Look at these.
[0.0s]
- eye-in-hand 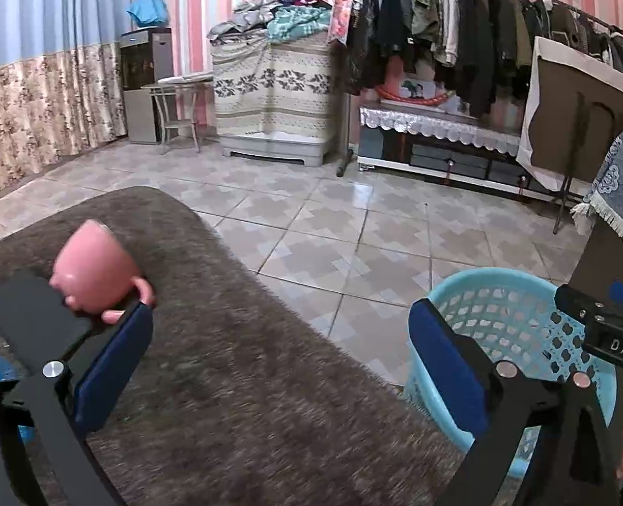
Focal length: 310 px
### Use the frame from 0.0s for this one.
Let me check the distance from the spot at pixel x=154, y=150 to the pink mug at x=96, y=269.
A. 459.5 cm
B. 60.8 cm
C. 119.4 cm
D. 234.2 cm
D

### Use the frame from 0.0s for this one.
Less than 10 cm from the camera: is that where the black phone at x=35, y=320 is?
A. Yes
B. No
B

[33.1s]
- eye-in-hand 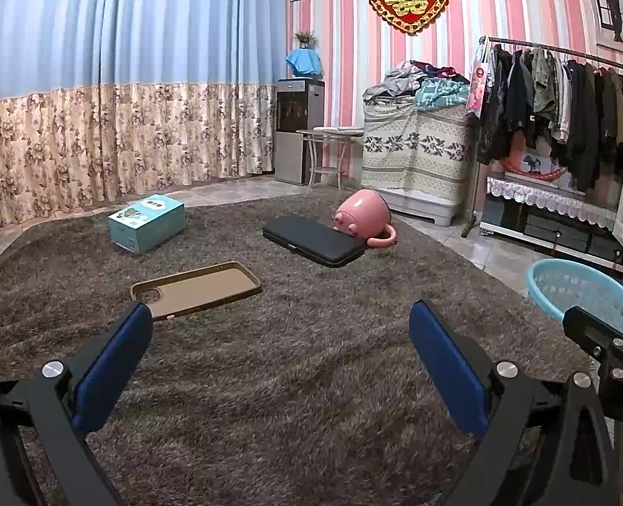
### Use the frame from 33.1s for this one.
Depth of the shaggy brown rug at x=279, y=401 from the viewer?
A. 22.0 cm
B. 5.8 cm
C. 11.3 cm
A

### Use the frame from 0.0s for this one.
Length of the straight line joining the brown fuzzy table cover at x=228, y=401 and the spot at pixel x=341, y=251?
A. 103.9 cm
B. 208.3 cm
A

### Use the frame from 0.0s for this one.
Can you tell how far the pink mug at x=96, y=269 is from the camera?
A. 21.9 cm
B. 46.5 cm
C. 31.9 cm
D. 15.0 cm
A

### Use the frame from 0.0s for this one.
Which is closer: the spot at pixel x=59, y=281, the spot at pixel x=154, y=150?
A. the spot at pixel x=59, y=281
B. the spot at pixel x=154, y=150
A

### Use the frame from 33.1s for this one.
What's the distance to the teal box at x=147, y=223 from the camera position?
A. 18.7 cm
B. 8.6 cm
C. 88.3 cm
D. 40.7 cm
D

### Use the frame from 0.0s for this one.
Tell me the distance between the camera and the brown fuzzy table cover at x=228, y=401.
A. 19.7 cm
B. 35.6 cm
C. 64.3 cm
A

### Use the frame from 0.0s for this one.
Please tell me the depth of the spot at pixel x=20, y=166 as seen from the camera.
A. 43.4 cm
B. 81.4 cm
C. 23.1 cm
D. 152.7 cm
D

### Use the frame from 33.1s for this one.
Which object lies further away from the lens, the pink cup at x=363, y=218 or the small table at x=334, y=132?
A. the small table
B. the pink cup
A

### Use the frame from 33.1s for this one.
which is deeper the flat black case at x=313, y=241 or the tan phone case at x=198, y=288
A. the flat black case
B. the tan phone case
A

